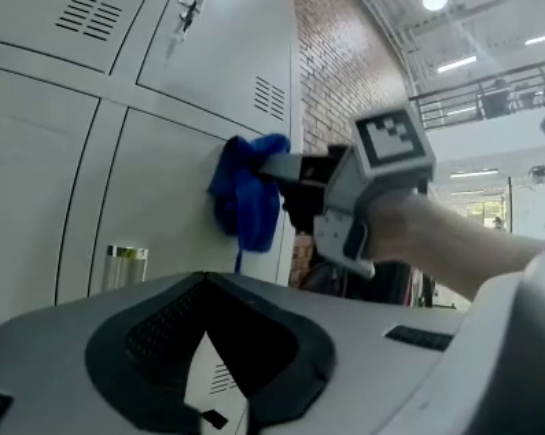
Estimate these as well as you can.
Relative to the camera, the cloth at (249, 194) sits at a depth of 23.5 centimeters.
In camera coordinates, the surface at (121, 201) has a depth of 16.6 centimeters.
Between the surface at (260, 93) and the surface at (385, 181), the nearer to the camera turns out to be the surface at (385, 181).
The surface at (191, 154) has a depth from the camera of 21.6 centimeters.
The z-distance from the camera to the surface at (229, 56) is 24.3 centimeters.
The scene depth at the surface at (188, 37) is 19.2 centimeters.
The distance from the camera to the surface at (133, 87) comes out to 15.5 centimeters.
